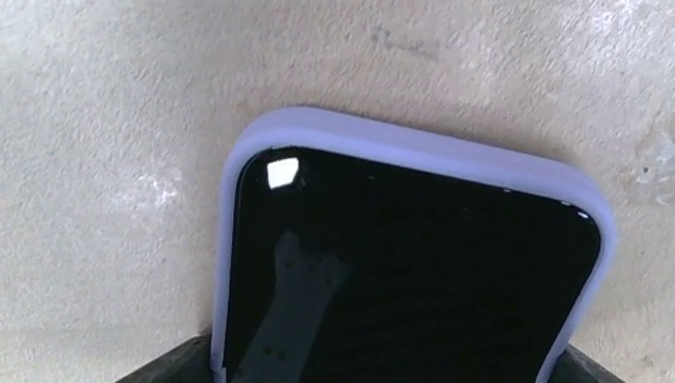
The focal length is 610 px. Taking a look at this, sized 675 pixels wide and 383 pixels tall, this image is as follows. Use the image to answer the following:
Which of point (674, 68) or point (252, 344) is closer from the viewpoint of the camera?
point (674, 68)

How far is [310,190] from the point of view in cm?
11.3

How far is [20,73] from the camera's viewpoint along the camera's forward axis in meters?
0.117

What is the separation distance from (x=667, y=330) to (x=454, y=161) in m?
0.080

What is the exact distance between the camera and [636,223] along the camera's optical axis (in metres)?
0.125

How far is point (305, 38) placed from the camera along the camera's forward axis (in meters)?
0.110

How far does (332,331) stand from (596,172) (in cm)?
6.5

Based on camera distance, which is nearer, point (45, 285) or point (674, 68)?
point (674, 68)

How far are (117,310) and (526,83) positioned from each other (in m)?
0.104

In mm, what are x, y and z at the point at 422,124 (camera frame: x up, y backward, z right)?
(13, -116, 17)

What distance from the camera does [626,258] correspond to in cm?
13.0

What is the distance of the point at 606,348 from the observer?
145mm

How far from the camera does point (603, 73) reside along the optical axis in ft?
0.358

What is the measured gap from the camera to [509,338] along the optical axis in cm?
12.4

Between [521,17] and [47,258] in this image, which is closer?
[521,17]

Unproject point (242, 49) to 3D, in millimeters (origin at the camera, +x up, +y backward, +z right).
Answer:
(24, -112, -16)

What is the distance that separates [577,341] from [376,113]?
0.079 m

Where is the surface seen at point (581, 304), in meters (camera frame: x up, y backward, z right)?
(-0.023, -0.119, 0.051)

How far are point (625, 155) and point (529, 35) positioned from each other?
3.3 centimetres

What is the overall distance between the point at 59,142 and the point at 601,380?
0.112 meters

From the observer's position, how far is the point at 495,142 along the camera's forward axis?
0.386ft
